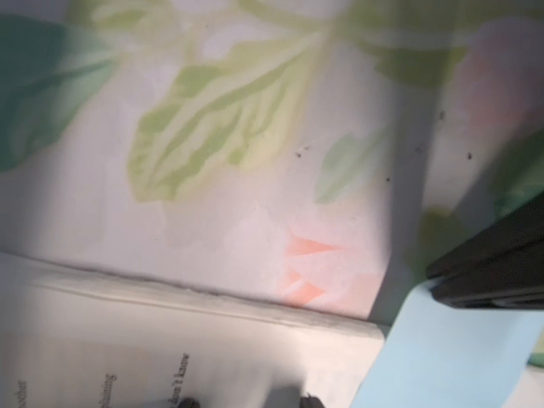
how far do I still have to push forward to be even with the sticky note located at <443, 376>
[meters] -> 0.007 m.
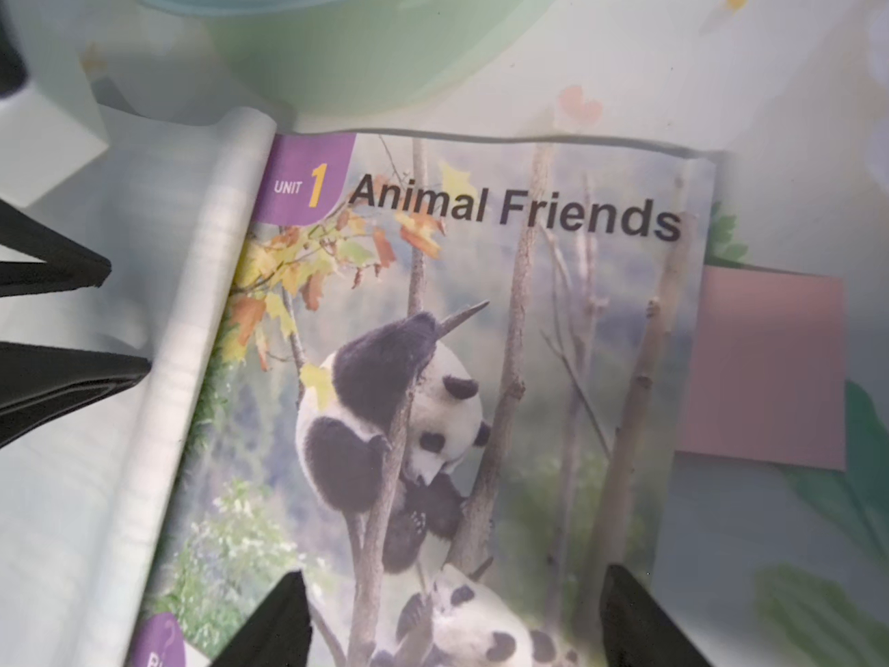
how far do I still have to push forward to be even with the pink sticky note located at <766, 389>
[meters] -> 0.050 m.
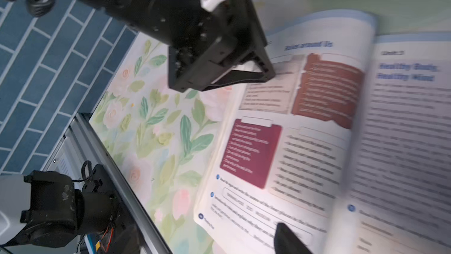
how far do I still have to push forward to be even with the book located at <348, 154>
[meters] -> 0.104 m.
